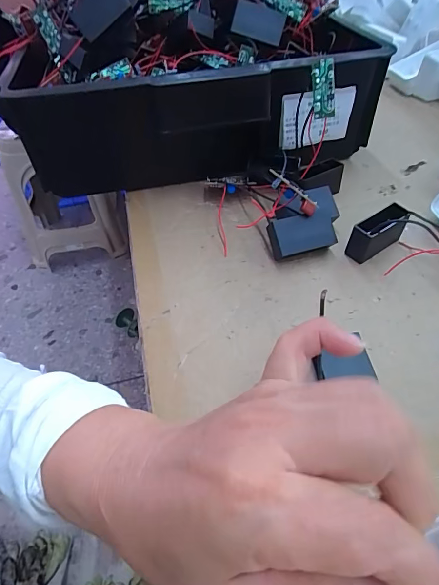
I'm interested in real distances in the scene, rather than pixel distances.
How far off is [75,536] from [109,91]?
0.366m

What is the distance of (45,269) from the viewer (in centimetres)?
148.5

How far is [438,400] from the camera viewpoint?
22.2cm

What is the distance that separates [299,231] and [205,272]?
79 millimetres

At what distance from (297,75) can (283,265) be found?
165 mm

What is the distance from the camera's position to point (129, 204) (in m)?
0.377

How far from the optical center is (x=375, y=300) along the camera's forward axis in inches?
10.90

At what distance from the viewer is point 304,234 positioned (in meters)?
0.299

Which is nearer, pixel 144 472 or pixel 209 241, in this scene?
pixel 144 472

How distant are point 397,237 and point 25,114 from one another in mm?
310

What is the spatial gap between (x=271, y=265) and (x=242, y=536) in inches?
8.72

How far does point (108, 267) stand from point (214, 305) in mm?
1293

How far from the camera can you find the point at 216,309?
276mm

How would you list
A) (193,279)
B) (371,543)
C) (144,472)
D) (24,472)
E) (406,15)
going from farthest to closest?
1. (406,15)
2. (193,279)
3. (24,472)
4. (144,472)
5. (371,543)

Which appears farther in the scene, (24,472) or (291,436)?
(24,472)

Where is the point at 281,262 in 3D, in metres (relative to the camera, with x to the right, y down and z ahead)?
(0.049, -0.024, 0.308)

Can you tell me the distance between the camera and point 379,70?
344mm

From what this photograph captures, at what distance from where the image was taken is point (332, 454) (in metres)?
0.117

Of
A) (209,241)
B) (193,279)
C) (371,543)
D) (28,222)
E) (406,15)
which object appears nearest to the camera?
(371,543)

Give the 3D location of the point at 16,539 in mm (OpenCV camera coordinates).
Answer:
(-168, 205, 323)

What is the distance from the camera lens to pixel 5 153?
1.190 meters

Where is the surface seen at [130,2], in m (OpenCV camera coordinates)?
(-0.080, -0.261, 0.351)

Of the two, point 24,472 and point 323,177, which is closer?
point 24,472
